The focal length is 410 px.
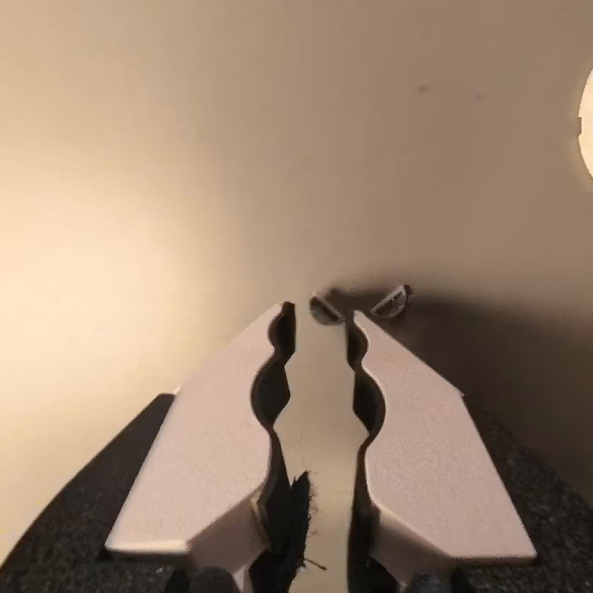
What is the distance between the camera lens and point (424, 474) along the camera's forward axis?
7.1 centimetres

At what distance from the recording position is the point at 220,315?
16.8 cm

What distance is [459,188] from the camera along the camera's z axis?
5.99 inches

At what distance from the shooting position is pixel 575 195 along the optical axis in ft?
0.482

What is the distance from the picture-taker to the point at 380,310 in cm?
15.9

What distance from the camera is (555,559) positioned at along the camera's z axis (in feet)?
0.181

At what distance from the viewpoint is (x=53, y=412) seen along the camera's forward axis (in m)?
0.183

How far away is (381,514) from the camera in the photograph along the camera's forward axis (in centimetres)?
6.4

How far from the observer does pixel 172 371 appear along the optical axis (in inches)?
6.83

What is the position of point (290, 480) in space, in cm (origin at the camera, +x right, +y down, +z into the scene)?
(-0.2, 8.2, 17.2)

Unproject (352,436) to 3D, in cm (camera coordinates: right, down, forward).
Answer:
(2.4, 6.1, 16.7)

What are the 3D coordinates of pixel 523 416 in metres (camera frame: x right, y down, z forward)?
(0.092, 0.050, 0.156)
